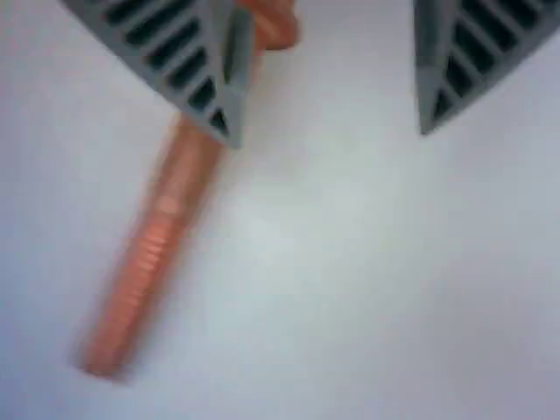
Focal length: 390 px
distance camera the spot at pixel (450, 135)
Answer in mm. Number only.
149
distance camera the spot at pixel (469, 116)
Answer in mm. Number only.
145
